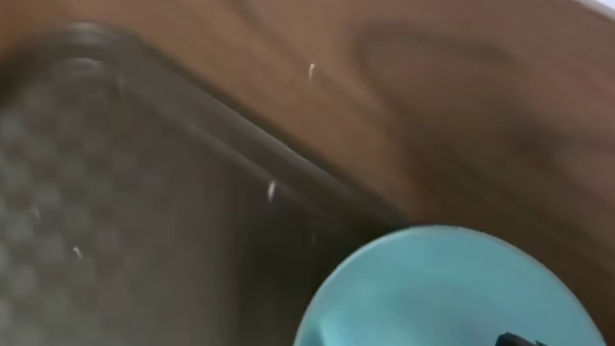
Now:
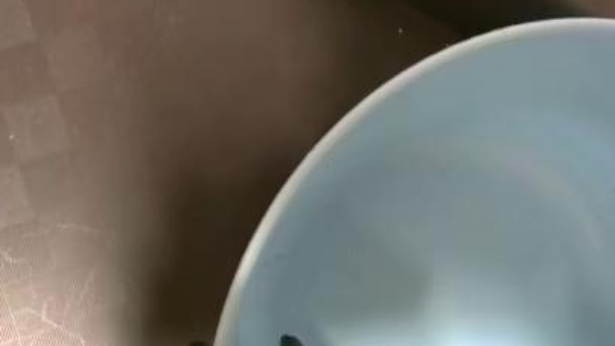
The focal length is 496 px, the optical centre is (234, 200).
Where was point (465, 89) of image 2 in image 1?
[389, 288]
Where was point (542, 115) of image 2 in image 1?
[434, 306]
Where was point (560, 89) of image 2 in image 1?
[440, 293]
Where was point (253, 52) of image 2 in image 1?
[282, 258]
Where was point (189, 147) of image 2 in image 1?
[244, 303]
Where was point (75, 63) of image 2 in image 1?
[193, 255]
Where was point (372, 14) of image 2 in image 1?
[346, 245]
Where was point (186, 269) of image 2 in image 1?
out of view
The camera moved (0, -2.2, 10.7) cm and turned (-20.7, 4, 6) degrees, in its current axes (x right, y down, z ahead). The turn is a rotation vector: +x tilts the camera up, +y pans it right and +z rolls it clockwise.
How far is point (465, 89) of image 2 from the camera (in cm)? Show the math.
Match in image 1: (389, 288)
Lens distortion: small
Without the rotation = (389, 288) rotated by (20.7, -4, -6) degrees = (351, 92)
Disparity in x = 351 - 465 = -114 px
Pixels from centre = 351 - 234 = 117 px
Depth = (focal length * move right - pixels from centre * move ahead) / disparity = (496 * 0 - 117 * 10.7) / (-114) = (0 - 1251.9) / (-114) = -1251.9 / (-114) = 11.0 cm
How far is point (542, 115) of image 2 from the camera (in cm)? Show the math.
Match in image 1: (434, 306)
Lens distortion: small
Without the rotation = (434, 306) rotated by (20.7, -4, -6) degrees = (394, 105)
Disparity in x = 394 - 542 = -148 px
Pixels from centre = 394 - 234 = 160 px
Depth = (focal length * move right - pixels from centre * move ahead) / disparity = (496 * 0 - 160 * 10.7) / (-148) = (0 - 1712) / (-148) = -1712 / (-148) = 11.6 cm
